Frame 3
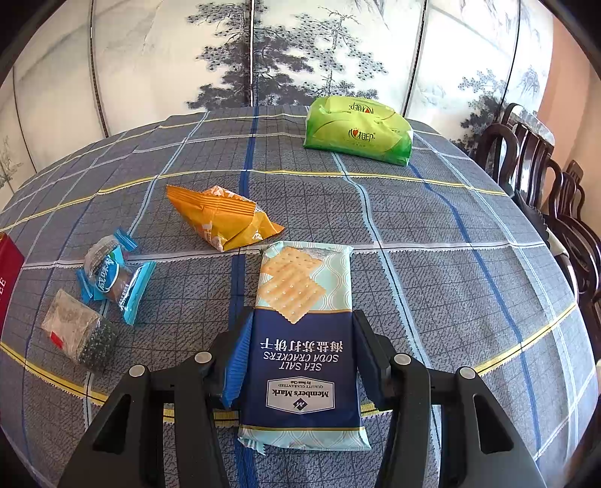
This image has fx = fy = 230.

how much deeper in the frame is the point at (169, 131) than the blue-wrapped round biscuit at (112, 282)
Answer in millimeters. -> 216mm.
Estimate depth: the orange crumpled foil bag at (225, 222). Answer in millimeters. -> 140mm.
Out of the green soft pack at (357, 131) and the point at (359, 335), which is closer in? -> The point at (359, 335).
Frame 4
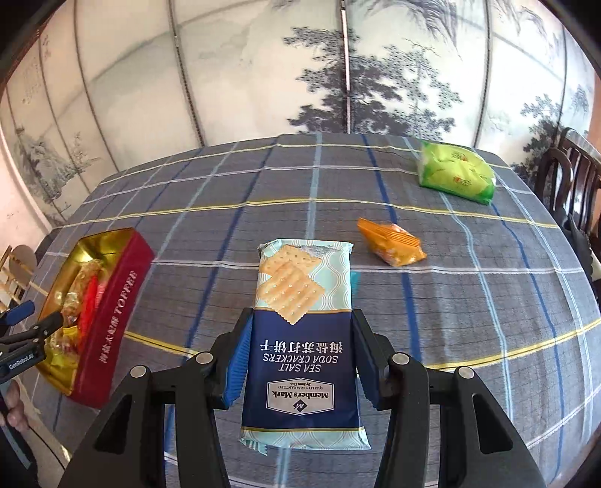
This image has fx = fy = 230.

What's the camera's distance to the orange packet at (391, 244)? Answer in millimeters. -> 216mm.
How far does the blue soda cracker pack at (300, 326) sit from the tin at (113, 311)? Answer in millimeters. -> 228mm.
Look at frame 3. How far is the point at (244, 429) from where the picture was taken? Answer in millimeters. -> 75mm.
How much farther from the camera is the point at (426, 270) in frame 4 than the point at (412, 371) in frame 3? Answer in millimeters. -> 159mm.
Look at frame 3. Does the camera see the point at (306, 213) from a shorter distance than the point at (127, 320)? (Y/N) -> N.
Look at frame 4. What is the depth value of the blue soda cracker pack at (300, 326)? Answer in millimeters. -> 109mm.
